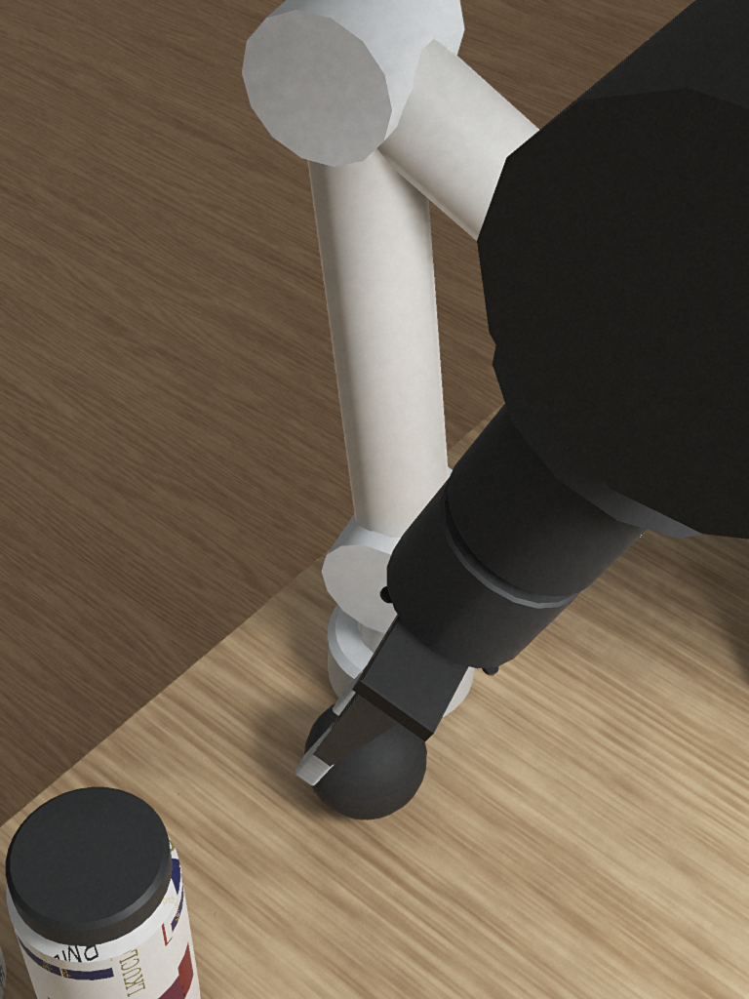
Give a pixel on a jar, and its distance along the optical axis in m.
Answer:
[99,900], 0.515 m

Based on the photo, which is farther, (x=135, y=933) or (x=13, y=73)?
(x=13, y=73)

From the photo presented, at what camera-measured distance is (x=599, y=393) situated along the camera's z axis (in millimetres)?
300

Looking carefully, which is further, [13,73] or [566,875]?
[13,73]

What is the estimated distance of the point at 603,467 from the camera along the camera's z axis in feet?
1.024

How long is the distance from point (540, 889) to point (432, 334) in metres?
0.259

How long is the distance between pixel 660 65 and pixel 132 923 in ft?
1.212

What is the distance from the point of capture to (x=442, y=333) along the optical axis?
1.980 meters

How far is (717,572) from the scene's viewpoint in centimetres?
79.5

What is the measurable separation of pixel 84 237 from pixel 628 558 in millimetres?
1493

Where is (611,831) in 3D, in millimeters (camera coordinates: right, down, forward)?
(110, 155, 681)

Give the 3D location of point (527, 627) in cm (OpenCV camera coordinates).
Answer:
(4.0, 3.4, 38.8)

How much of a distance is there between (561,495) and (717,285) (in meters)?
0.093

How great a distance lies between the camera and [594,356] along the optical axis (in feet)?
0.966

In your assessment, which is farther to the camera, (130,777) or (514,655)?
(130,777)

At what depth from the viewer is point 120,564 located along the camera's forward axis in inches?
66.15

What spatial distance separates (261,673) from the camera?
743 millimetres

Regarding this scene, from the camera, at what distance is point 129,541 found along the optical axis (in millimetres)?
1705
